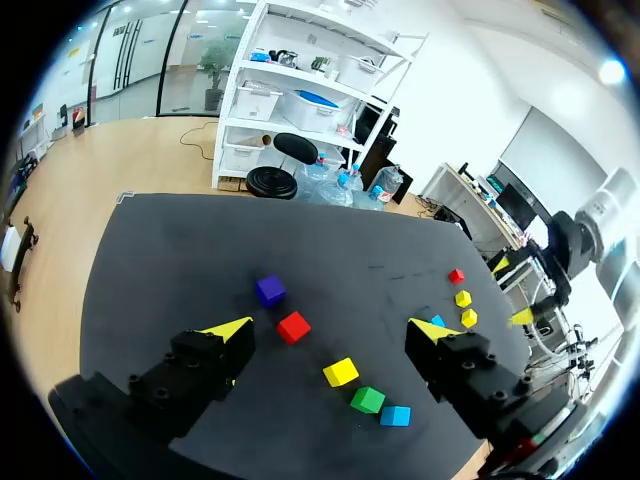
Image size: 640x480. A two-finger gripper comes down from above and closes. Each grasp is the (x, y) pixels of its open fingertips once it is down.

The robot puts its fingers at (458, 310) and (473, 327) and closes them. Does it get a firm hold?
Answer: Yes

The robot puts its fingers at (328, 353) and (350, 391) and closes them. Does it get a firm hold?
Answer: Yes

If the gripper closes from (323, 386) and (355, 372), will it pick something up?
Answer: Yes

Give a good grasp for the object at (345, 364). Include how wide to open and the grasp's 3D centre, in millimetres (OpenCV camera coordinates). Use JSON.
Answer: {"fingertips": [[325, 360], [349, 385]], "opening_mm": 50, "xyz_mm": [11, 173, 245]}

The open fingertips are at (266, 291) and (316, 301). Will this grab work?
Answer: No

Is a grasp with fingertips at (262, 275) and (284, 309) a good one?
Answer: Yes

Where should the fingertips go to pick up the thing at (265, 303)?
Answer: [[255, 276], [281, 313]]

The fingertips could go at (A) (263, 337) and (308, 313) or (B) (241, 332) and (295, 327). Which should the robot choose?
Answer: A

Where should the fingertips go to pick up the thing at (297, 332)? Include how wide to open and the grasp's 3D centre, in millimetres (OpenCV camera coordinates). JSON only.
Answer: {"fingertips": [[279, 316], [304, 345]], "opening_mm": 53, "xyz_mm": [-51, 116, 264]}

